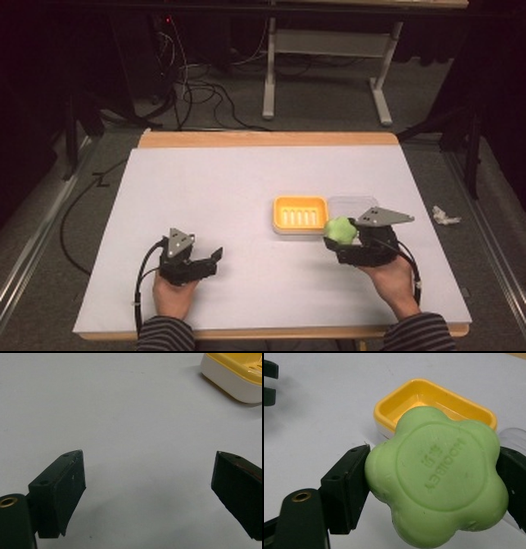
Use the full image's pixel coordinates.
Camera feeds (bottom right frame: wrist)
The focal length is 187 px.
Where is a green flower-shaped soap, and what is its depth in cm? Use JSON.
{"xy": [438, 480], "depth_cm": 7.0}
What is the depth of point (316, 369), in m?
0.33
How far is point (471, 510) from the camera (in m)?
0.07
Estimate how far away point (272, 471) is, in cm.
21.5
